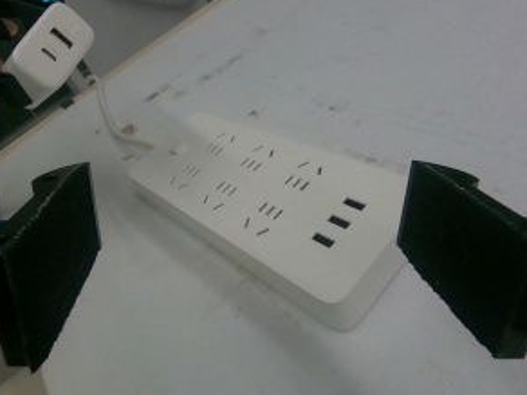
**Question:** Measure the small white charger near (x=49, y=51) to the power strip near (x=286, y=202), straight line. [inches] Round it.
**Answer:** approx. 6 inches

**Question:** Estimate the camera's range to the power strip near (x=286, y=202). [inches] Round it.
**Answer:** approx. 9 inches

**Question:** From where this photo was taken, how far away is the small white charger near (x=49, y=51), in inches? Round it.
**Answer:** approx. 8 inches

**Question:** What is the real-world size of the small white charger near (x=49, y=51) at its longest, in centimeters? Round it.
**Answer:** approx. 5 centimeters

